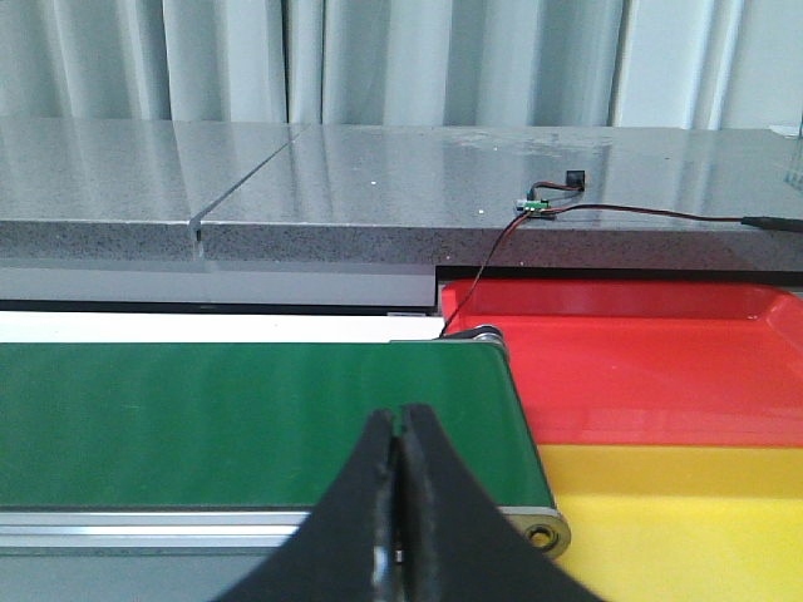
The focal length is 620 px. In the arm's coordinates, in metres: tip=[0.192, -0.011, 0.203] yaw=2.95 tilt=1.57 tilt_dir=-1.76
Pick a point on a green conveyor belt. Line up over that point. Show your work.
Green conveyor belt: at (240, 420)
Where the gripper would land: below the picture
Gap right in the picture ≈ -0.092 m
Gap up in the picture ≈ 0.185 m
Picture right, in the arm's axes = (cos(yaw), sin(yaw)) = (cos(2.95), sin(2.95)) = (-0.982, 0.190)
Picture up, in the arm's axes = (-sin(yaw), cos(yaw)) = (-0.190, -0.982)
Move = gap right * picture right + gap up * picture up = -0.092 * (-0.982, 0.190) + 0.185 * (-0.190, -0.982) = (0.055, -0.199) m
New position = tip + move = (0.192, -0.011) + (0.055, -0.199) = (0.247, -0.210) m
Length of the move = sqrt(0.055^2 + (-0.199)^2) = 0.206 m
Already lined up (within 0.02 m)? 0.206 >= 0.02, so no
